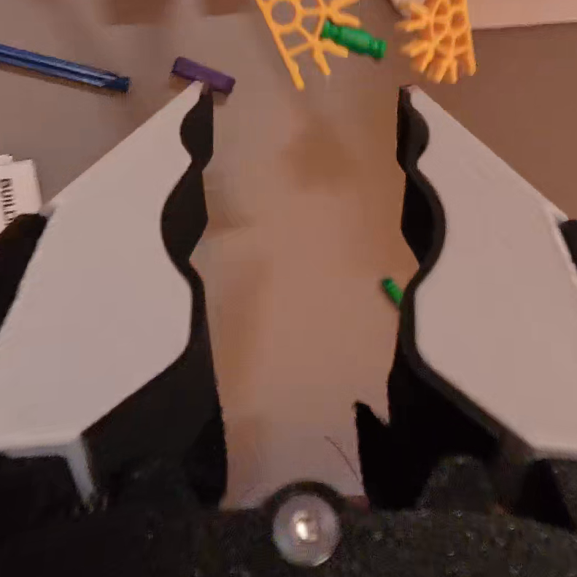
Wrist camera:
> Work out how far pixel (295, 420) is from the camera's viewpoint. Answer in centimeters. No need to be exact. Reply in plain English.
Pixel (295, 420) lies at roughly 27 cm from the camera.
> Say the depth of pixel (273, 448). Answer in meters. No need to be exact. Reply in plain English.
In camera coordinates, pixel (273, 448) has a depth of 0.27 m.
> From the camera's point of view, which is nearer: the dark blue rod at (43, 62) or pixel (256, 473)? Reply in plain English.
When the dark blue rod at (43, 62) and pixel (256, 473) are compared by distance to the camera, the closer is the dark blue rod at (43, 62).
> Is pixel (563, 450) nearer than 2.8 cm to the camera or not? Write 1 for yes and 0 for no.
0
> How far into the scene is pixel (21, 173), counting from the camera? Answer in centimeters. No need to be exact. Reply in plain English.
Relative to the camera, pixel (21, 173) sits at a depth of 20 cm.
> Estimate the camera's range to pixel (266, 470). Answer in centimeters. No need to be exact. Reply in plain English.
Pixel (266, 470) sits 27 cm from the camera.
